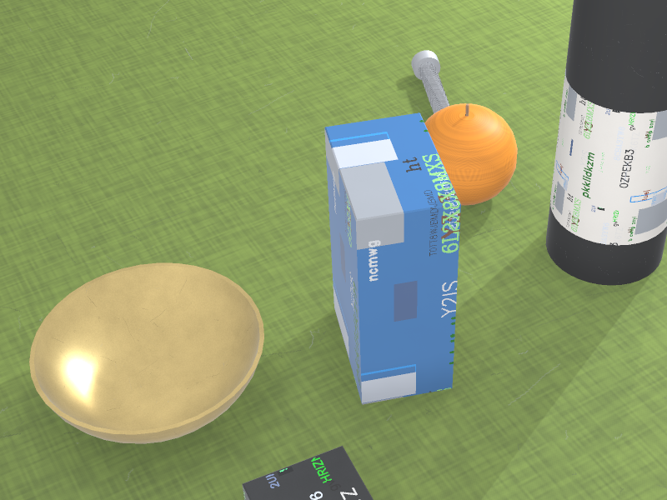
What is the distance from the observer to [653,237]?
2.684 feet

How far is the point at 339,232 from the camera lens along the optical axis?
0.73 m

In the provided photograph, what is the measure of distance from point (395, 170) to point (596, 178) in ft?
0.56

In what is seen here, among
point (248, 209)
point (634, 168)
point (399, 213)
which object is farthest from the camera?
point (248, 209)

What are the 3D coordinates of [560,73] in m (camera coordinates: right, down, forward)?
(0.210, -0.163, 1.049)

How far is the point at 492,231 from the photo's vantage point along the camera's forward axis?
89.1cm

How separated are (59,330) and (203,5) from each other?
19.58 inches

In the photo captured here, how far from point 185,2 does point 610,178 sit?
56.4cm

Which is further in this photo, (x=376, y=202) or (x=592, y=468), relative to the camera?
(x=592, y=468)

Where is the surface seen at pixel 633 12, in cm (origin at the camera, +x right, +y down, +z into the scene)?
(18.2, -14.4, 69.1)

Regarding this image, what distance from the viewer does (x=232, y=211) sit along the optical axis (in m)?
0.92

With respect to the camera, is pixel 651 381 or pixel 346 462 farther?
pixel 651 381

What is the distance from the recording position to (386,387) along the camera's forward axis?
758 mm

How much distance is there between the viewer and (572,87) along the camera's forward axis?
2.494 feet

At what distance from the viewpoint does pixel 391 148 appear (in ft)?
2.31

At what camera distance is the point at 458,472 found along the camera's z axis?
28.40 inches

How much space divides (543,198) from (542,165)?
44 mm
